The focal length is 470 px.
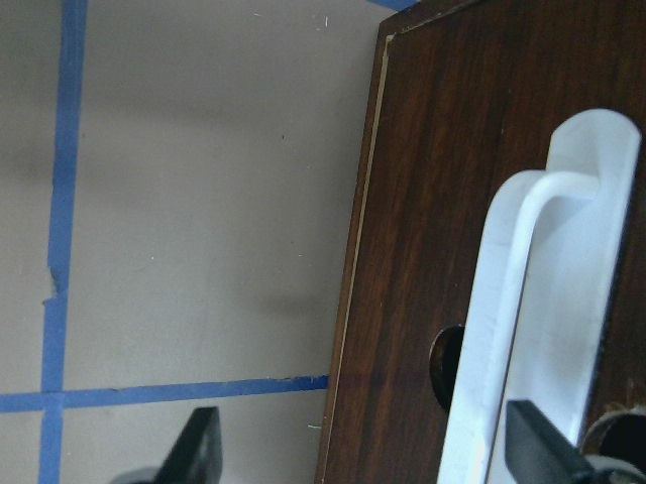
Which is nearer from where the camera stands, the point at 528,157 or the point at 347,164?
the point at 528,157

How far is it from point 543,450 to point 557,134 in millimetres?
97

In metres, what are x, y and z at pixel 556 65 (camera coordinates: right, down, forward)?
(0.082, -0.063, 0.168)

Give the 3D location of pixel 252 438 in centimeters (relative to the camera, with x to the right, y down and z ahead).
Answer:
(-4.8, 12.6, 29.6)

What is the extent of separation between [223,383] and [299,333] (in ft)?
0.179

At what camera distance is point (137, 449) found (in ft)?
0.871

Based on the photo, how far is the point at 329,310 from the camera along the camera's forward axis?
11.95 inches

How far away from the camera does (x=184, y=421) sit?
0.901 feet

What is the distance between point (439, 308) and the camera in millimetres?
216

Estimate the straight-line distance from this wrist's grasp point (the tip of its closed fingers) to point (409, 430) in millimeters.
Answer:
83

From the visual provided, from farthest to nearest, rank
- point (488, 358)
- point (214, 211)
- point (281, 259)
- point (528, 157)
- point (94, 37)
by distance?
1. point (281, 259)
2. point (214, 211)
3. point (94, 37)
4. point (528, 157)
5. point (488, 358)

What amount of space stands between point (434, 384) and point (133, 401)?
0.166 meters

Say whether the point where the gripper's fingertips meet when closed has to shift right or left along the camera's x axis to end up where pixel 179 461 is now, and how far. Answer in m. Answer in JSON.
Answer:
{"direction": "left", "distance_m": 0.047}

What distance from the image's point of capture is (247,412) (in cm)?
29.1

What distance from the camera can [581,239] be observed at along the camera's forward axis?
0.464ft

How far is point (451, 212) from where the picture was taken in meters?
0.212

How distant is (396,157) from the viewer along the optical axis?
25.6cm

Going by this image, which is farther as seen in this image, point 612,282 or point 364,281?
point 364,281

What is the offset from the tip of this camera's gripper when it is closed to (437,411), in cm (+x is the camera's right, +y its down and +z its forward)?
(3.9, 1.9, 5.3)

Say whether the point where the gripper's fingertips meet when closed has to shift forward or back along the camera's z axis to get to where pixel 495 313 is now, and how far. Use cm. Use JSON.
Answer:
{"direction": "back", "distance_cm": 2.5}

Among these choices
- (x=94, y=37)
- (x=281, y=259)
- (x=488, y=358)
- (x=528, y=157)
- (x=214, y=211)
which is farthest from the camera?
(x=281, y=259)

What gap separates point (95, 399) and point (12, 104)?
155 millimetres

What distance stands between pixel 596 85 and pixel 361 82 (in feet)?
0.510

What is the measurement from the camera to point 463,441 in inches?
5.62

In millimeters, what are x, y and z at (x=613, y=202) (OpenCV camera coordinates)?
(83, -11, 136)

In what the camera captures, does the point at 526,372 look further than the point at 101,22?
No

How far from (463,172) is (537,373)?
3.69 inches
